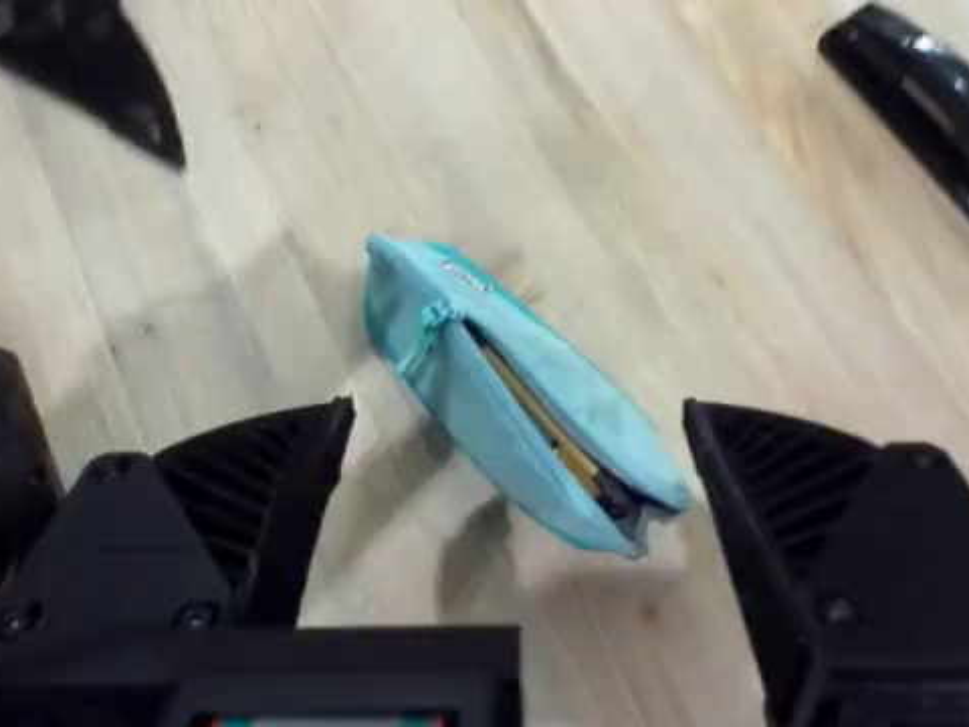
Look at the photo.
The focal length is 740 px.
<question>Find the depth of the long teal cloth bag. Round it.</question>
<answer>Approx. 38 centimeters</answer>
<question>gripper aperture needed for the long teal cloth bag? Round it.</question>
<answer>Approx. 8 centimeters</answer>
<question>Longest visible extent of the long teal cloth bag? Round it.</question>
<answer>Approx. 22 centimeters</answer>
